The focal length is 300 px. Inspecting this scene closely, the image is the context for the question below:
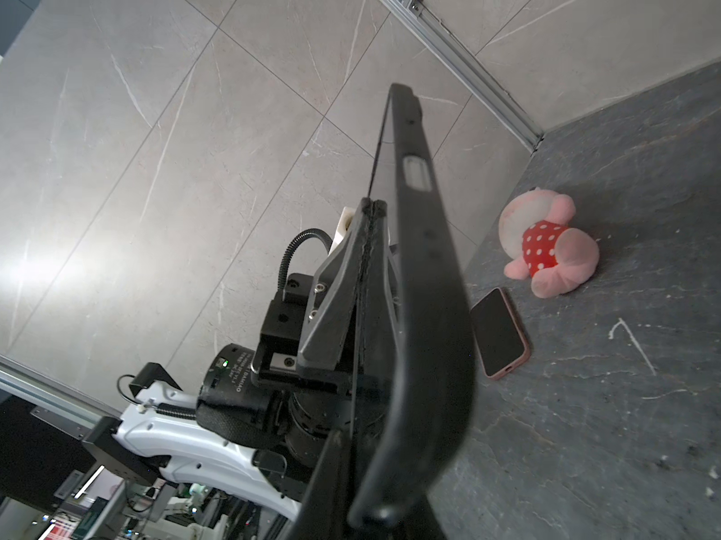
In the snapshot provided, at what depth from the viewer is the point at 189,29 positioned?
59.4 centimetres

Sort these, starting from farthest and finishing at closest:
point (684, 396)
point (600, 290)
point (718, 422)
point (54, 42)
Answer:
1. point (54, 42)
2. point (600, 290)
3. point (684, 396)
4. point (718, 422)

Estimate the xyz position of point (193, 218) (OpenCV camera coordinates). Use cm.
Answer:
(-33.6, -9.7, 62.3)

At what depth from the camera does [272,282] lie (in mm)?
662

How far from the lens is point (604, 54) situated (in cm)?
49.5

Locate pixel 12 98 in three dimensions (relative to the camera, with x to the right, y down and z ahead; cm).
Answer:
(-61.3, -28.3, 55.2)

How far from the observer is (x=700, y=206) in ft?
1.031

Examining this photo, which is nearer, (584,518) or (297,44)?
(584,518)

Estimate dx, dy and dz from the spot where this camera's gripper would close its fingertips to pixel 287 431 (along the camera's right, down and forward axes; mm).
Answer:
(-55, 56, 121)

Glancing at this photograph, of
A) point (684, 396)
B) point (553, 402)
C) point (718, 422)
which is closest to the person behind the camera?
point (718, 422)

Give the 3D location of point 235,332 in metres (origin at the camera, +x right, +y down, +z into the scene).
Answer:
(-0.267, 0.126, 0.656)

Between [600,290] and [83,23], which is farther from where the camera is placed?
[83,23]

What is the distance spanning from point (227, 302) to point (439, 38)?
70.3 cm

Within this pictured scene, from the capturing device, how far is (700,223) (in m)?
0.306

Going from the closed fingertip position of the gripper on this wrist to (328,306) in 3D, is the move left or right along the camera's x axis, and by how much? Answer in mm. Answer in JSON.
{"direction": "left", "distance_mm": 19}

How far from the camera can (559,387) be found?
0.342 m

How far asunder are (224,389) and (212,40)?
656 millimetres

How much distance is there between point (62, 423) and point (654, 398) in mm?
954

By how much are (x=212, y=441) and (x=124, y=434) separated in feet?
0.292

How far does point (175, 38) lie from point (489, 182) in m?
0.719

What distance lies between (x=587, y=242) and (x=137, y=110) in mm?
776

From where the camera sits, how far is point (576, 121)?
58.9 centimetres

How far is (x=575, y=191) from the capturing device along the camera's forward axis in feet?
1.604

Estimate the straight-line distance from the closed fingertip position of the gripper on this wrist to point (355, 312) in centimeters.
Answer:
6.6

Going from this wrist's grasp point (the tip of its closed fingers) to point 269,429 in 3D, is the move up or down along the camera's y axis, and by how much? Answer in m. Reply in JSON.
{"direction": "down", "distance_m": 0.057}

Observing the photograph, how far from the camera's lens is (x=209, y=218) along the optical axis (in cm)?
62.8

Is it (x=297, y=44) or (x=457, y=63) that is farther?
(x=457, y=63)
